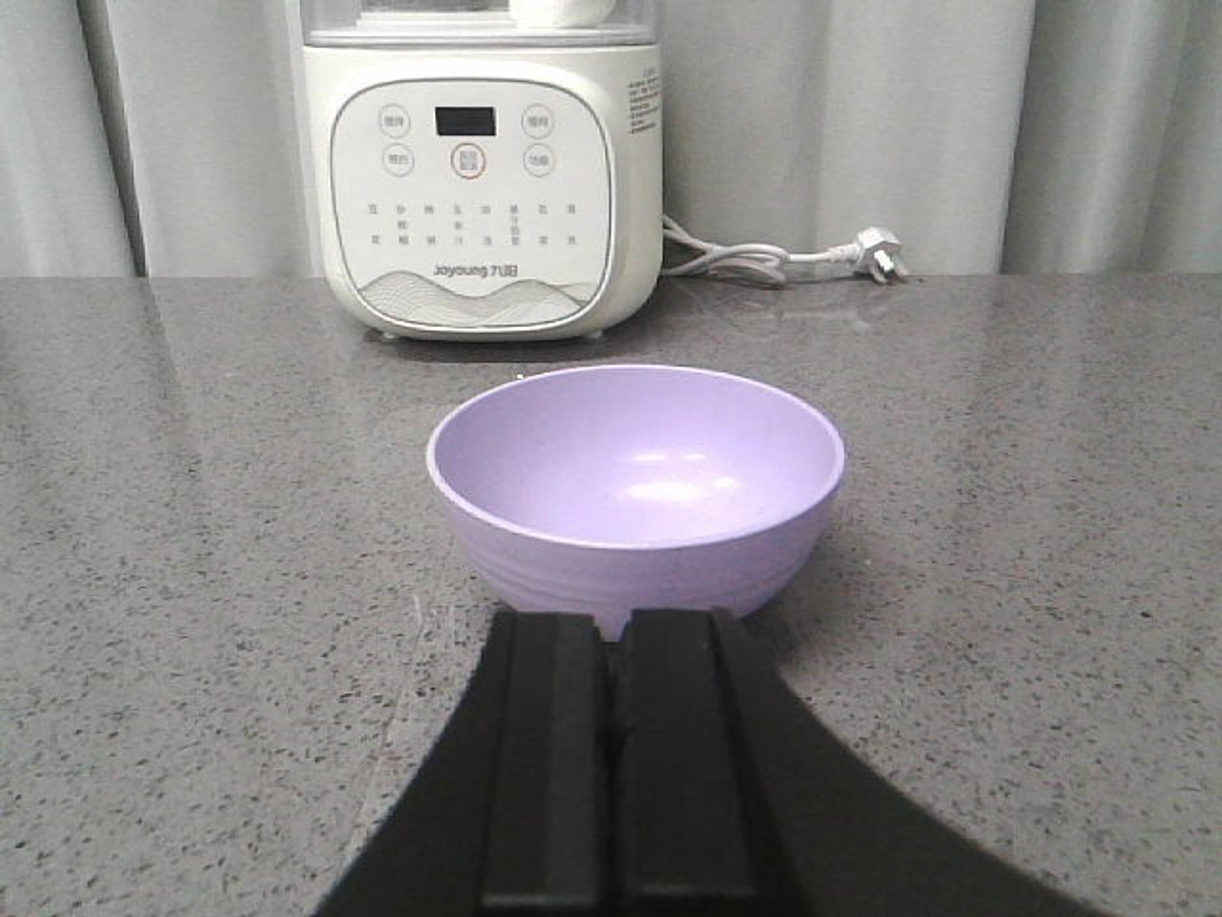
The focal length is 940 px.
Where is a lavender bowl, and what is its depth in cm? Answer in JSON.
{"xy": [608, 491], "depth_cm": 34.4}
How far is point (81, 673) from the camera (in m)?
0.291
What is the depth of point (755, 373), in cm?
51.1
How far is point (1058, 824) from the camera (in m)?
0.232
